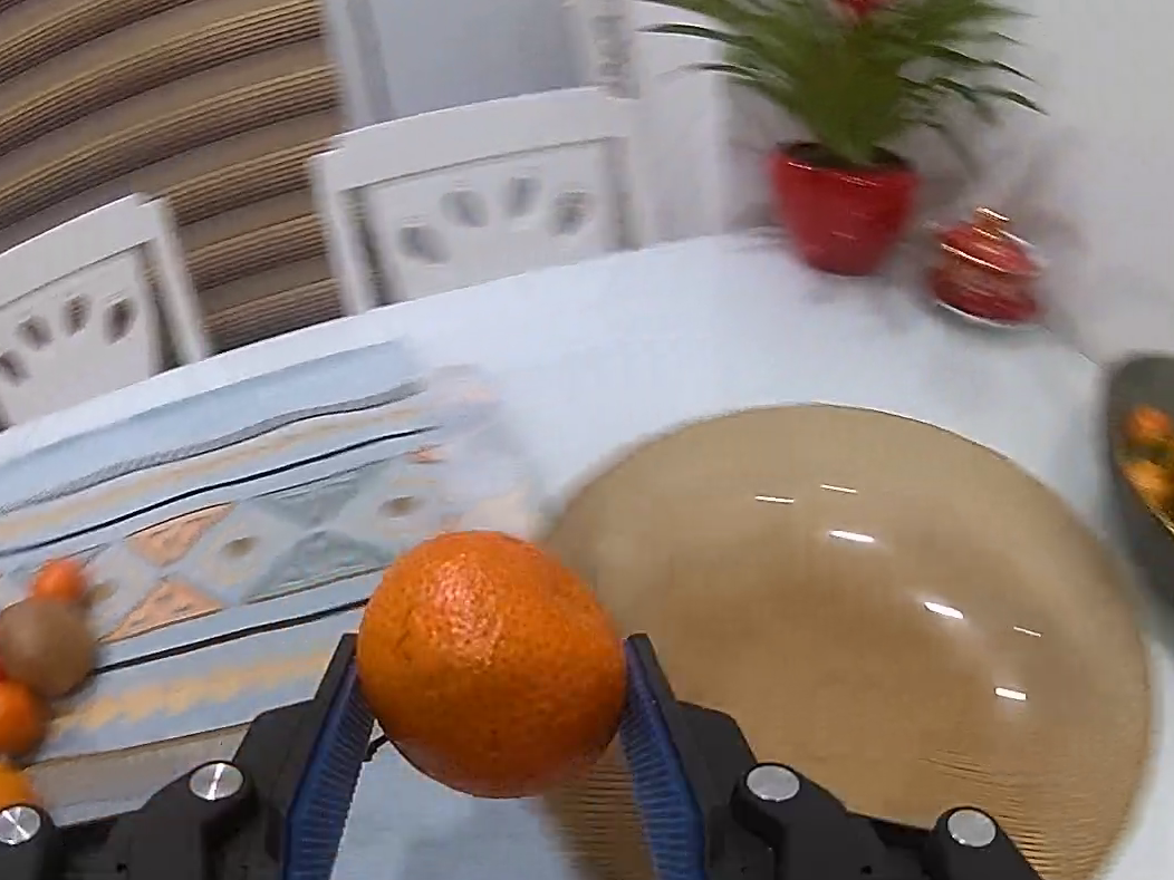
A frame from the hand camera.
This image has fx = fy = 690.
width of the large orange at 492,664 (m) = 0.038
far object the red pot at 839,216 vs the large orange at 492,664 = red pot
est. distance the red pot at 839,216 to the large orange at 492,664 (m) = 0.605
